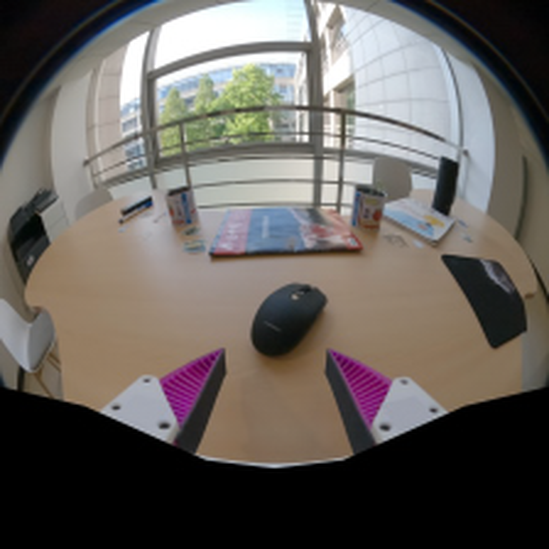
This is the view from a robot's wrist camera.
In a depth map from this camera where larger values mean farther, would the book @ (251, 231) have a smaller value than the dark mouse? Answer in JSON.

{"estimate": "no"}

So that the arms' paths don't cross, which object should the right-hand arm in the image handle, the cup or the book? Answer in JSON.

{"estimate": "the cup"}

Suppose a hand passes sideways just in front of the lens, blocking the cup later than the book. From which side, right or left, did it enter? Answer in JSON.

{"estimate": "left"}

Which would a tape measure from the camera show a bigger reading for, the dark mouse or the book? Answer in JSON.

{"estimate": "the book"}

